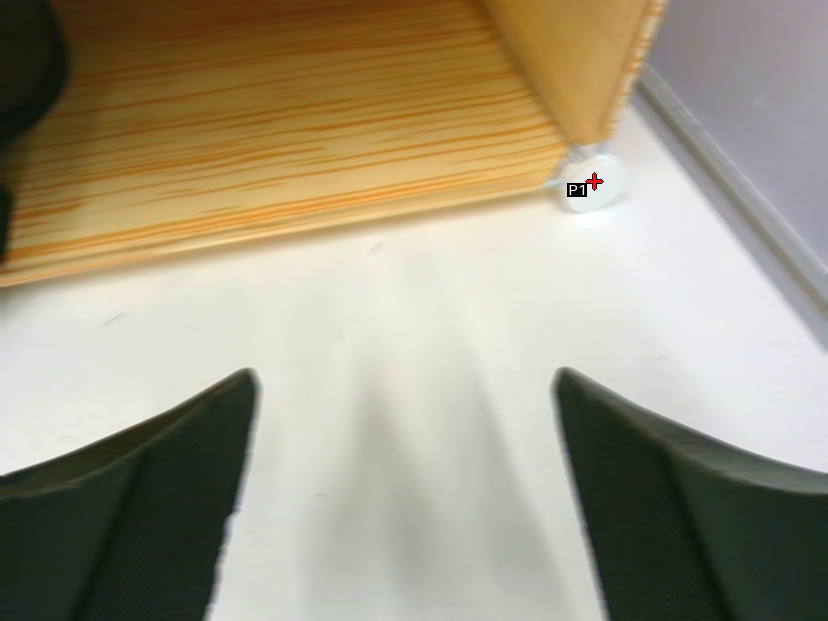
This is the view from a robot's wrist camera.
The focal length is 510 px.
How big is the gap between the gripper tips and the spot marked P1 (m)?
0.182
